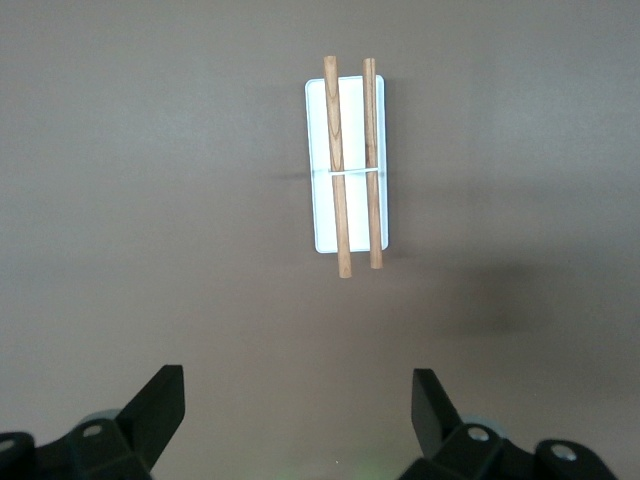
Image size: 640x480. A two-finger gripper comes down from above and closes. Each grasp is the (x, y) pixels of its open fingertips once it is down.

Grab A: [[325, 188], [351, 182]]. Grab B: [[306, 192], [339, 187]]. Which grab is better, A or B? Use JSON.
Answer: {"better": "A", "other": "finger_hits_object"}

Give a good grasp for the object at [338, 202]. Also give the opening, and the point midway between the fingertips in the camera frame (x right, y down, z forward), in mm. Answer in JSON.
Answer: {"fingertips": [[321, 174], [352, 171]], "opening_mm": 37, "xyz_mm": [16, -83, 450]}

